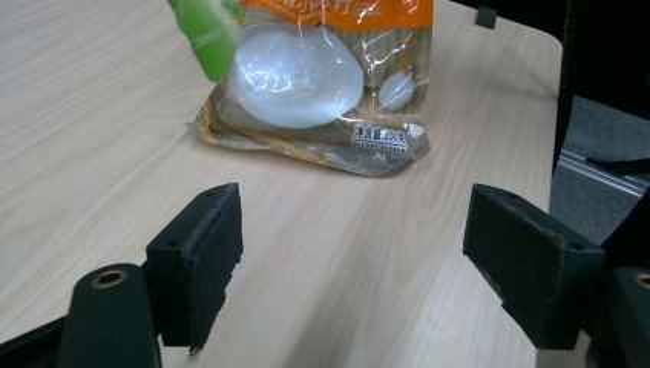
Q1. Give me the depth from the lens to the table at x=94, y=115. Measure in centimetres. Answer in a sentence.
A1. The distance from the camera to the table at x=94, y=115 is 21.5 cm.

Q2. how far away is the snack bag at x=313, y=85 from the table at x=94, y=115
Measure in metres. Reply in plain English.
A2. Straight-line distance, the table at x=94, y=115 to the snack bag at x=313, y=85: 0.144 m.

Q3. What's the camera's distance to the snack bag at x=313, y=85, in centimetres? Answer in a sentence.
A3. Seen from the camera, the snack bag at x=313, y=85 lies at a depth of 20.5 cm.

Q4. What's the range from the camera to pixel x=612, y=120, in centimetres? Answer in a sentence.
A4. Seen from the camera, pixel x=612, y=120 lies at a depth of 135.2 cm.

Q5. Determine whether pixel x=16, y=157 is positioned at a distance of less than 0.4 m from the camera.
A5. yes

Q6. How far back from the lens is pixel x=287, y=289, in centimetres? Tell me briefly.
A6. The range from the camera to pixel x=287, y=289 is 16.1 cm.

